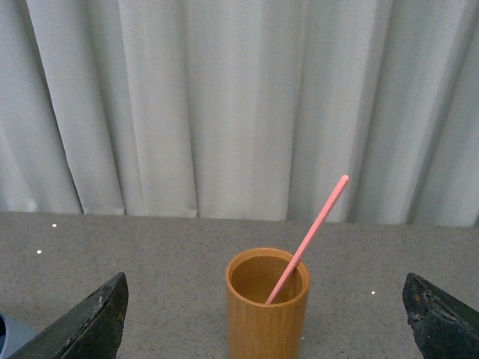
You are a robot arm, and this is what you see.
Query: Tell me how to nudge the arm so it's aiming right at the cup at <263, 332>. No need to be exact.
Result: 2cm right, then 18cm down.
Query: remaining gripper advance to the cup at <263, 332>? No need to be exact.
Result: 13cm.
Query: gripper has to go left to reach the pink chopstick at <344, 180>? Return a boolean.
Result: False
Query: With 8.8cm more along my pointing direction, would I still be short of the pink chopstick at <344, 180>? Return a boolean.
Result: True
